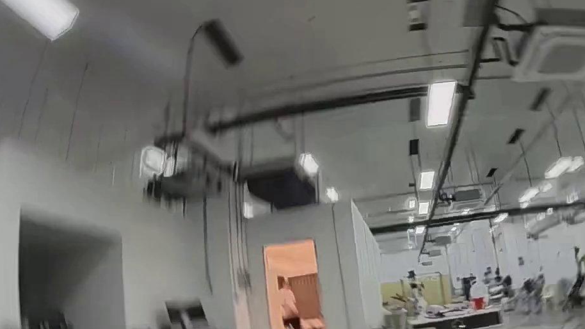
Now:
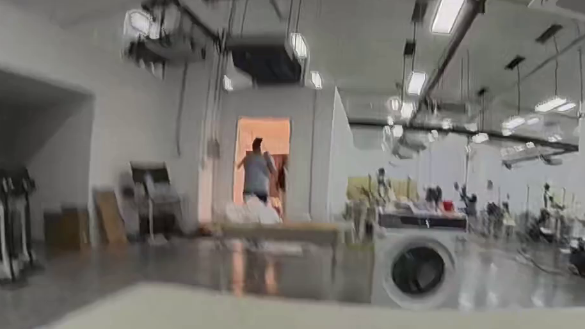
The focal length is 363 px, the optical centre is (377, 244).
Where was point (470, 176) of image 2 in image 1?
[500, 258]
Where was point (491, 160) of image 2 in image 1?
[517, 237]
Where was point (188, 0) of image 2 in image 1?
[197, 136]
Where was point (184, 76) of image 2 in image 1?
[205, 211]
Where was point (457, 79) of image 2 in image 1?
[465, 165]
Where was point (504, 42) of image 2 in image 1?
[500, 119]
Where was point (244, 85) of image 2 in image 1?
[263, 211]
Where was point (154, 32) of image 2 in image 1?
[169, 169]
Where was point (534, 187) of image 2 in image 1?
[564, 252]
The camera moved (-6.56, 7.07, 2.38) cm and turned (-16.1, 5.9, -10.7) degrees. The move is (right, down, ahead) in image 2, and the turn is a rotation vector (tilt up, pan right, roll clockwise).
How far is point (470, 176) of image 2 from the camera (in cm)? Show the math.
Match in image 1: (500, 258)
Lens distortion: small
With the camera's turn undone = (500, 258) rotated by (16.1, -5.9, 10.7) degrees = (466, 175)
Parallax in x = 466 - 470 = -4 px, too small to triangulate
Estimated depth ~ 863.0 cm
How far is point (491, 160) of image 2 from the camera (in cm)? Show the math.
Match in image 1: (517, 237)
Lens distortion: too large to triangulate
Estimated depth ~ 863.6 cm
